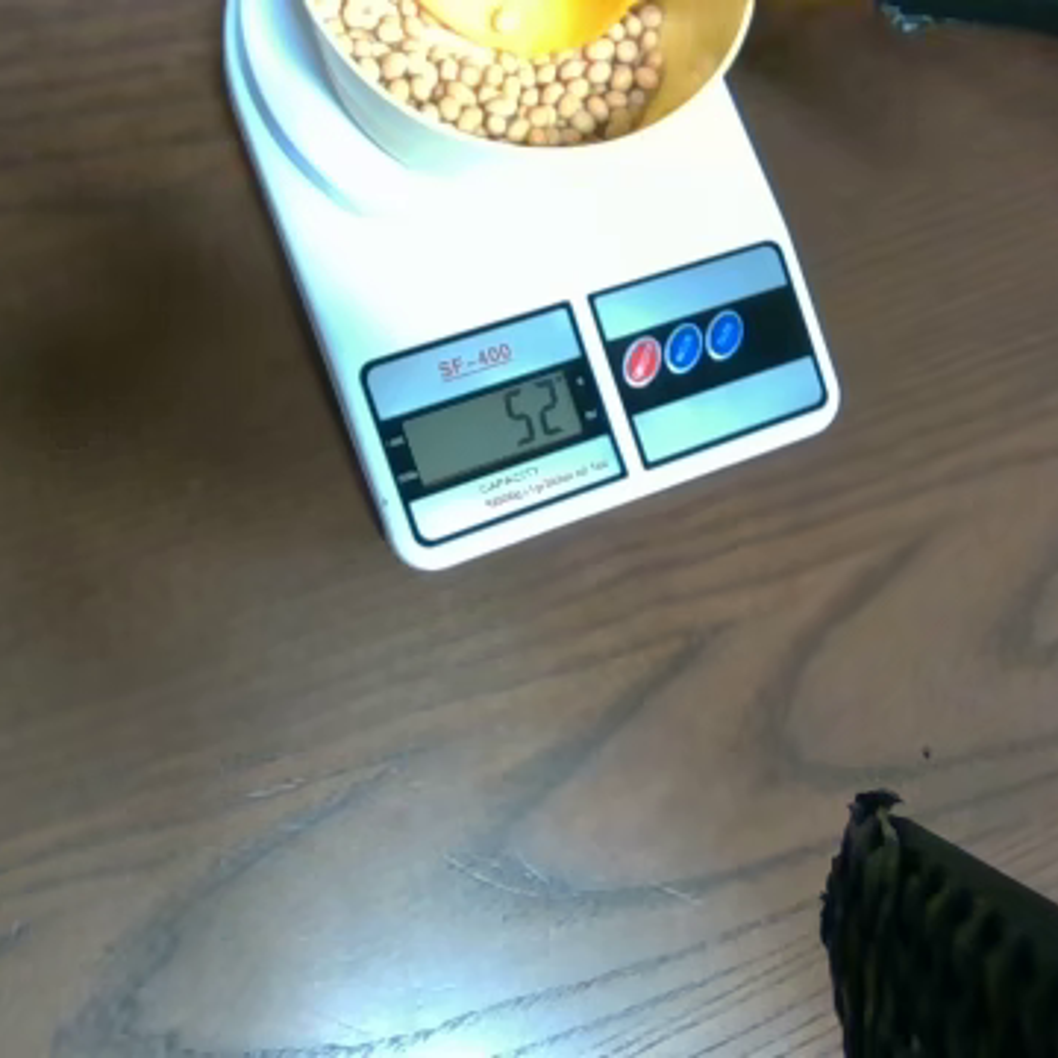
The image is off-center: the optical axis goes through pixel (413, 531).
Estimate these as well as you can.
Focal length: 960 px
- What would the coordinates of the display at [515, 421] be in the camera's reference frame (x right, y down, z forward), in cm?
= (2.9, -3.2, 28.0)
